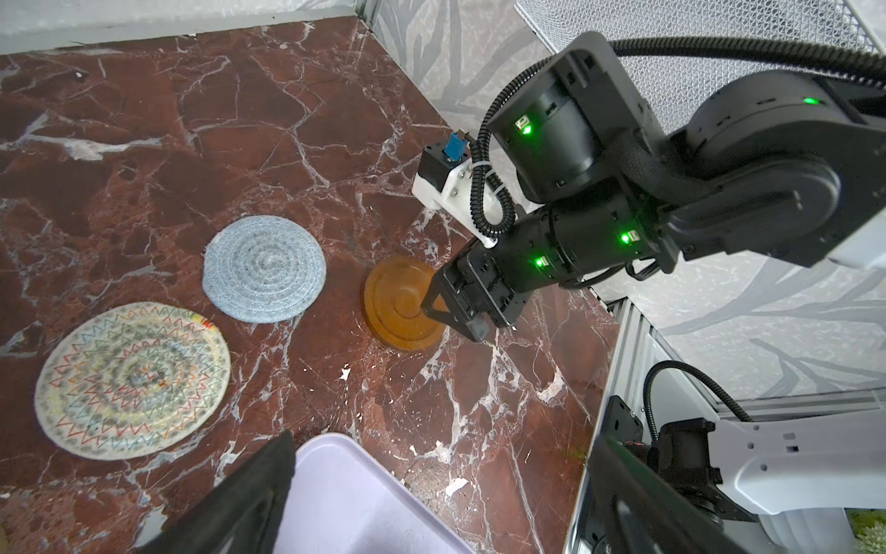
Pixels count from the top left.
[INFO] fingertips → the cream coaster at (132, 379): 10.4 inches
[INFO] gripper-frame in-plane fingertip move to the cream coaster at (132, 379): left by 8.9 inches, down by 3.1 inches
